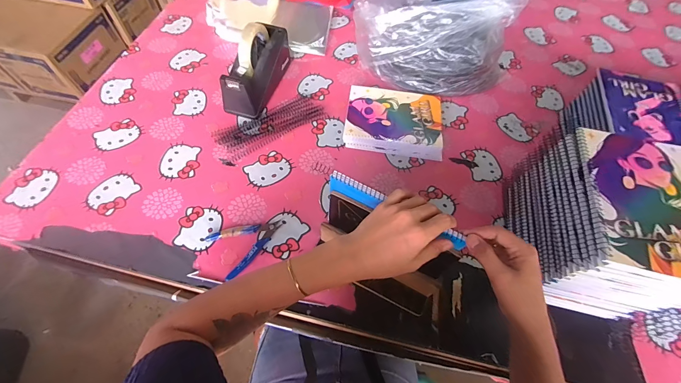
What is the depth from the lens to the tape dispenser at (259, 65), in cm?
65.0
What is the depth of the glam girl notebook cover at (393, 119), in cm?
65.5
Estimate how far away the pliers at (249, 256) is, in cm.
51.6
